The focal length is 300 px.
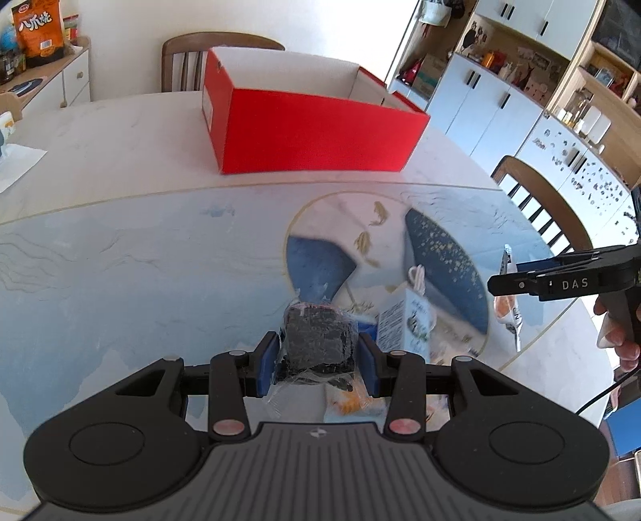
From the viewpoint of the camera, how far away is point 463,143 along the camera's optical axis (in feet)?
6.99

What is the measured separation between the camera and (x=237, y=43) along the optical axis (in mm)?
840

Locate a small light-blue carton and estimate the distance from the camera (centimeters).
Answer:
[405,325], 21.0 centimeters

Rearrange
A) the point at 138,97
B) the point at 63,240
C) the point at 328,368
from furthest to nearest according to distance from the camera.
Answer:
the point at 138,97, the point at 63,240, the point at 328,368

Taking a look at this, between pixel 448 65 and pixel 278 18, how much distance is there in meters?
1.93

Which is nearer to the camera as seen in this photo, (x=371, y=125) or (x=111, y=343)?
(x=111, y=343)

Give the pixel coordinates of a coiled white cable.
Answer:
(416, 276)

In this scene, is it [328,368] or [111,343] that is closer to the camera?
[328,368]

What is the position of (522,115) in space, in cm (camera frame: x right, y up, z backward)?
(147.3, 108.2, -157.1)

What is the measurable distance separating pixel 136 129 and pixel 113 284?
271mm

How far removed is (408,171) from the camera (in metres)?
0.46

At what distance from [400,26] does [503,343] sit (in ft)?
4.48

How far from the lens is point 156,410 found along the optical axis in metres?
0.06

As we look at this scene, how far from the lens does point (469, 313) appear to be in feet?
0.98

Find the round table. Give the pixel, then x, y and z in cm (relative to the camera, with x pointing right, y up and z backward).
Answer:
(119, 120), at (-30.7, 22.8, -35.2)

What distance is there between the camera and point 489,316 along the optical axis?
1.000ft

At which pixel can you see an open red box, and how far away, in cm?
(316, 136), 32.9 cm

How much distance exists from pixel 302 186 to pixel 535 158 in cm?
208.1

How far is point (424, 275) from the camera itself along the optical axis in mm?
314

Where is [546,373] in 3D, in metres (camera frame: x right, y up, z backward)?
(0.285, -0.132, -0.273)

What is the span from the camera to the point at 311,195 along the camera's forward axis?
34.4 cm
